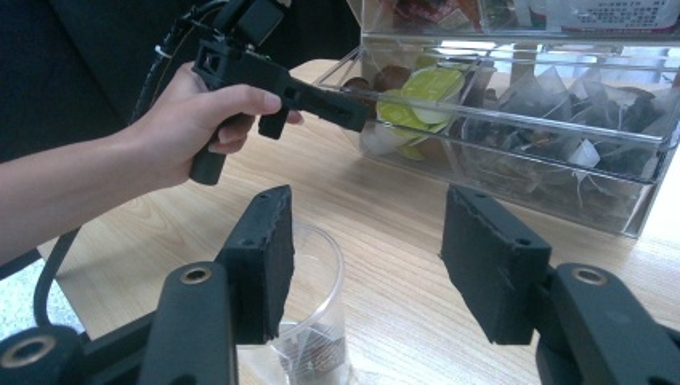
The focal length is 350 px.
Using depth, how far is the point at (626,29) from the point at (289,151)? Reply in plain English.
The point at (626,29) and the point at (289,151) are 13.5 inches apart.
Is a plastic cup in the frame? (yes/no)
yes
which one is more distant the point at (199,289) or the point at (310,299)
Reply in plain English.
In terms of distance to the camera, between the point at (199,289) and the point at (310,299) the larger belongs to the point at (310,299).
